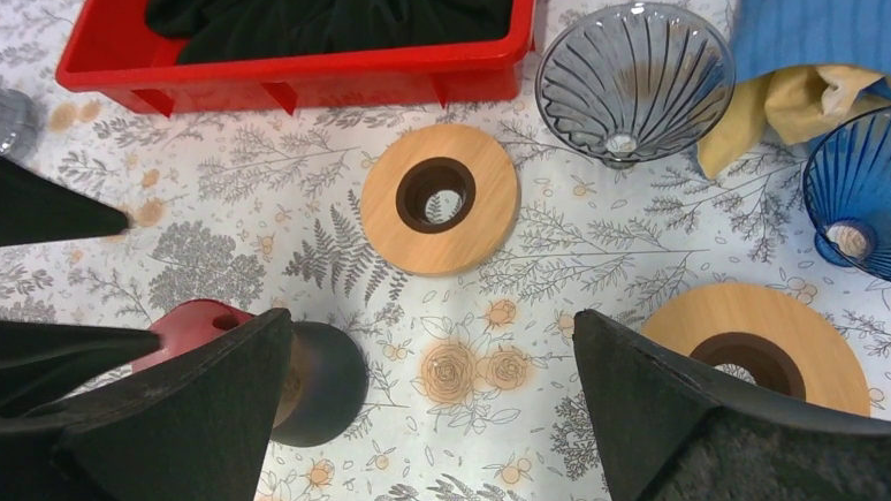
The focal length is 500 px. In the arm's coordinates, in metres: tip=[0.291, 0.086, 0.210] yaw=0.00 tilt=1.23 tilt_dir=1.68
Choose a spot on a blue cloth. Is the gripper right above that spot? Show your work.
Blue cloth: at (810, 20)
Spot straight below the gripper: (521, 382)
Offset right in the picture ≈ 0.182 m
Offset up in the picture ≈ 0.182 m
Picture right, in the arm's axes = (cos(yaw), sin(yaw)) = (cos(0.00), sin(0.00)) = (1.000, 0.000)
Picture up, in the arm's axes = (-sin(yaw), cos(yaw)) = (0.000, 1.000)
Move = offset right × picture right + offset up × picture up = 0.182 × (1.000, 0.000) + 0.182 × (0.000, 1.000) = (0.182, 0.182) m
Target = tip + move = (0.291, 0.086) + (0.182, 0.182) = (0.473, 0.268) m
Distance to move = √(0.182² + 0.182²) = 0.257 m
Lined up (within 0.02 m)? 0.257 ≥ 0.02, so no
